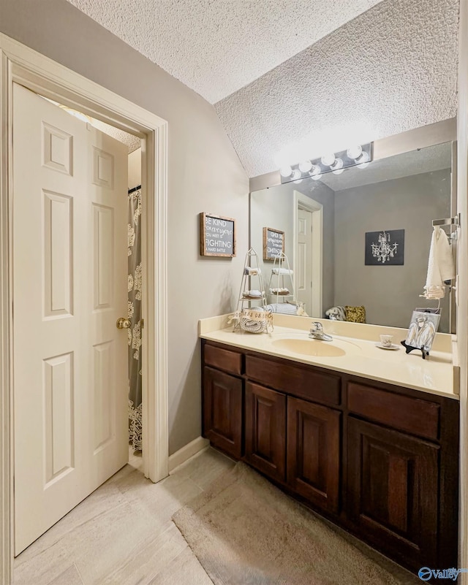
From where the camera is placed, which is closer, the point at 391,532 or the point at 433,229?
the point at 391,532

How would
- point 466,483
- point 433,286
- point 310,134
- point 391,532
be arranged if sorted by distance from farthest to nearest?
1. point 310,134
2. point 433,286
3. point 391,532
4. point 466,483

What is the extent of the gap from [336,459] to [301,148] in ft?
6.31

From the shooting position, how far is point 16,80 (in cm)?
106

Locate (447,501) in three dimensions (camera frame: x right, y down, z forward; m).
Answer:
(0.78, 0.76, 0.94)

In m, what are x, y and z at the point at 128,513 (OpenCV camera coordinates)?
(-0.55, 1.15, 1.34)

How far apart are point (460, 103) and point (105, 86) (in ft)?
5.19

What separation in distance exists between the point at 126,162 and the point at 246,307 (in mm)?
1343

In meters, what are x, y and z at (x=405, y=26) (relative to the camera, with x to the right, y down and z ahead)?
(0.79, -1.23, 1.20)

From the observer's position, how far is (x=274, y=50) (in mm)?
1418

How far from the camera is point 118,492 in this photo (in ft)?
4.82

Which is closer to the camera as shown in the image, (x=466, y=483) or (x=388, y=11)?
(x=466, y=483)

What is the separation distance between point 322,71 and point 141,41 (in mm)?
987

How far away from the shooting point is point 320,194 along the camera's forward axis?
1.85m

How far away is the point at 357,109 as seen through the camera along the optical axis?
1.53 m

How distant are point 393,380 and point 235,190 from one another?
1.67 metres

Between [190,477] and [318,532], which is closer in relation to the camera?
[318,532]

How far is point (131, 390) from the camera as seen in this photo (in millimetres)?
1908

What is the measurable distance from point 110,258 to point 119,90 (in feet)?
2.87

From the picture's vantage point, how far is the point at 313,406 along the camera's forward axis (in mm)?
1269

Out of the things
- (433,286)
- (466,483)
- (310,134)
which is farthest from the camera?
(310,134)

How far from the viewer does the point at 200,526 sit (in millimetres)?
1260

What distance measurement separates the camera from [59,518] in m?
1.28
